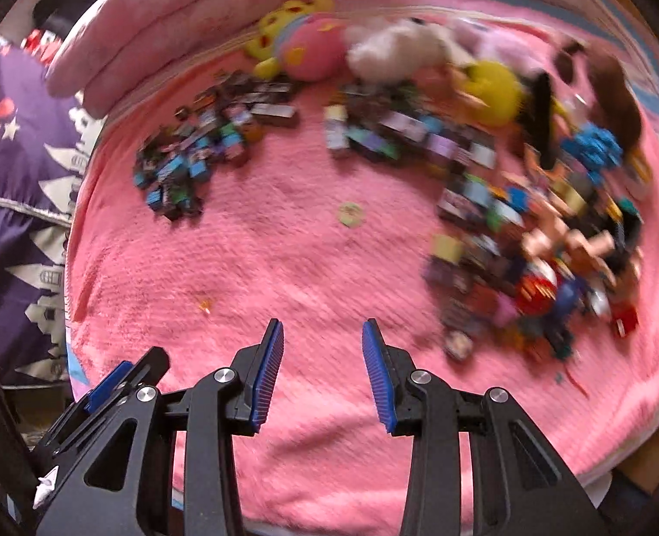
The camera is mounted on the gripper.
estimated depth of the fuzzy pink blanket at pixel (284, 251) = 10.5 inches
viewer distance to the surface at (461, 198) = 8.3 inches
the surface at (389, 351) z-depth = 3.8 inches
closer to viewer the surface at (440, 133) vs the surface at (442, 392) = The surface at (442, 392)
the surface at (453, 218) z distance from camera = 8.6 inches
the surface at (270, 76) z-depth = 11.1 inches
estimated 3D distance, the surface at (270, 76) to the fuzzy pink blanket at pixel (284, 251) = 9.4 inches
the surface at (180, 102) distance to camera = 13.7 inches
